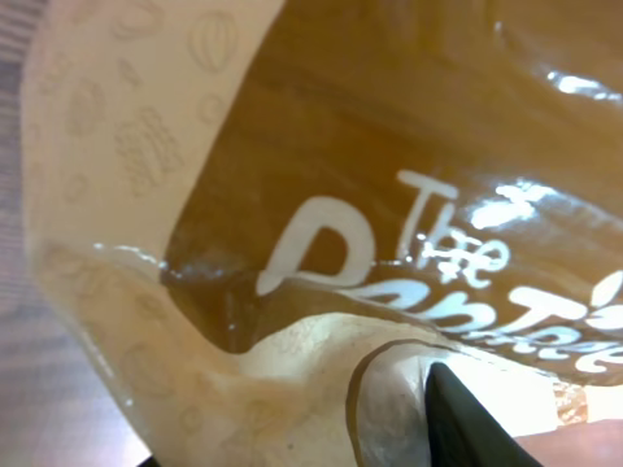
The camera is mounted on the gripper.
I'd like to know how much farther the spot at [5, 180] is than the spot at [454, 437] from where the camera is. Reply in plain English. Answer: With the spot at [454, 437] set to zero depth, the spot at [5, 180] sits at 8.0cm.
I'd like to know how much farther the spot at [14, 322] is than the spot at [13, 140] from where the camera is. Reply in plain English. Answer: With the spot at [13, 140] set to zero depth, the spot at [14, 322] sits at 3.4cm.
